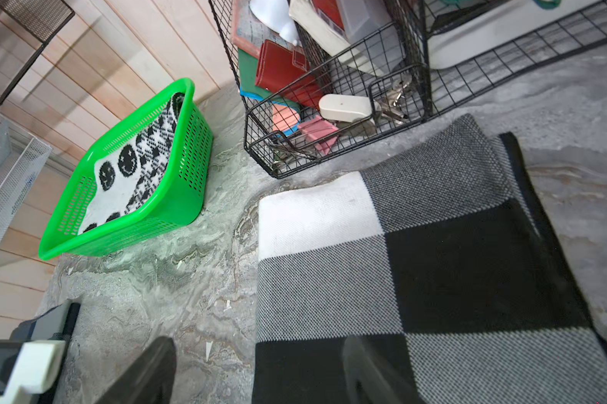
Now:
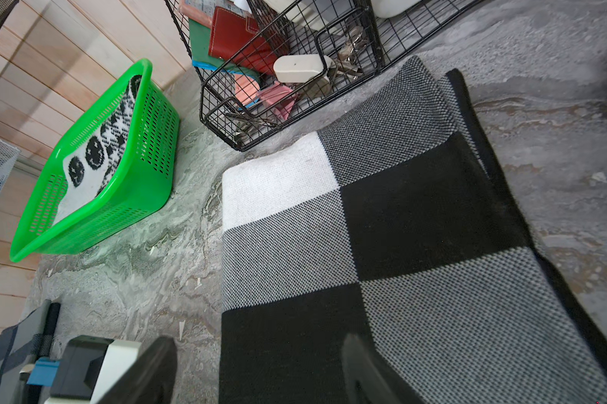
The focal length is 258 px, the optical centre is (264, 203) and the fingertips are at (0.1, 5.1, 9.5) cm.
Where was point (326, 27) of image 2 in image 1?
[380, 76]
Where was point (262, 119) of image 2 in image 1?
[303, 152]
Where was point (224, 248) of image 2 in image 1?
[260, 277]
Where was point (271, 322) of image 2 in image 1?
[309, 360]
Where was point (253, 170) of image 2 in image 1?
[292, 201]
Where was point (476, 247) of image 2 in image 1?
[532, 319]
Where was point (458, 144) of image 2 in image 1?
[514, 212]
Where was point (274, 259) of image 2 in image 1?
[312, 296]
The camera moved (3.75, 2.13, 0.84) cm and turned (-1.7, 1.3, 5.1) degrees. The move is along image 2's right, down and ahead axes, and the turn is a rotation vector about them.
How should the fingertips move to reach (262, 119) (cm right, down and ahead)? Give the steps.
Same point in image 1: (303, 152)
Lens distortion: small
Without the rotation = (303, 152) rotated by (1.7, -1.3, -5.1) degrees = (292, 141)
Parallax in x = 292 - 262 = 30 px
Pixels from centre = 292 - 264 = 28 px
Depth = (focal length * move right - pixels from centre * move ahead) / parallax = (258 * 3.75 - 28 * 0.84) / 30 = (967.5 - 23.52) / 30 = 943.98 / 30 = 31.5 cm
Right of the camera ≈ -0.2 cm
Down from the camera ≈ -9.6 cm
From the fingertips = (right, down, depth) - fingertips = (-0.2, -9.6, 31.5) - (0.1, 5.1, 9.5) = (-0.3, -14.7, 22.0) cm
Between the fingers? no
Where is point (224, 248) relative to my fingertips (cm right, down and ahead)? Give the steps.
Same point in image 1: (260, 277)
Lens distortion: small
Without the rotation = (260, 277) rotated by (1.7, -1.3, -5.1) degrees = (260, 269)
Parallax in x = 260 - 224 = 36 px
Pixels from centre = 260 - 264 = -4 px
Depth = (focal length * move right - pixels from centre * move ahead) / parallax = (258 * 3.75 - (-4) * 0.84) / 36 = (967.5 - (-3.36)) / 36 = 970.86 / 36 = 27.0 cm
Right of the camera ≈ -4.1 cm
Down from the camera ≈ 4.4 cm
From the fingertips = (right, down, depth) - fingertips = (-4.1, 4.4, 27.0) - (0.1, 5.1, 9.5) = (-4.2, -0.7, 17.5) cm
Between the fingers? no
